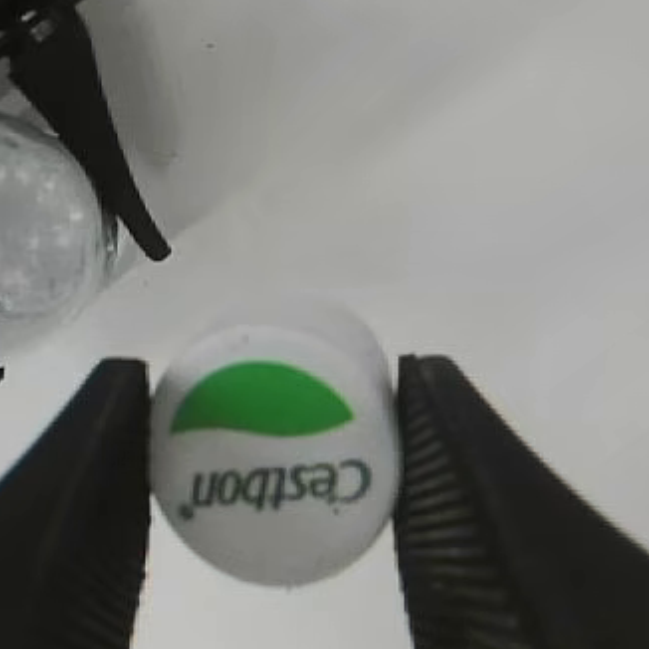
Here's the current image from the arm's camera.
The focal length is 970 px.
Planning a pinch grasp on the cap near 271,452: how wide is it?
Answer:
2.7 cm
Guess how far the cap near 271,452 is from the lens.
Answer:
10.4 cm
